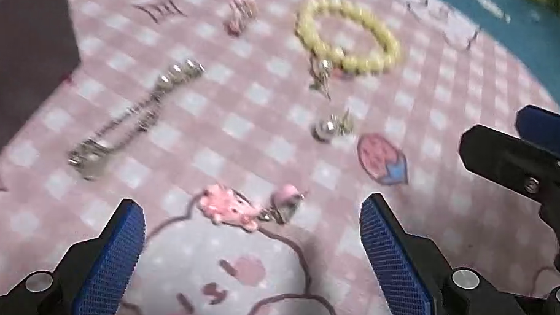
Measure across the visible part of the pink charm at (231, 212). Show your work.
True size ≈ 2.6 cm
Edge pixels: (204, 191), (254, 229)
Size in the image = √((254 - 204)² + (229 - 191)²) = 63 px
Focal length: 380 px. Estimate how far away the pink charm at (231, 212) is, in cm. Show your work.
Depth = focal length · true size / size in the image = 380 · 2.6 / 63 = 15.7 cm
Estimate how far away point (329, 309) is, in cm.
13.5
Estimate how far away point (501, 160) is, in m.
0.12
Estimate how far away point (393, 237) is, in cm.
9.0
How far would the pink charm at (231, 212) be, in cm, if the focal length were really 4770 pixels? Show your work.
Depth = focal length · true size / size in the image = 4770 · 2.6 / 63 = 196.9 cm
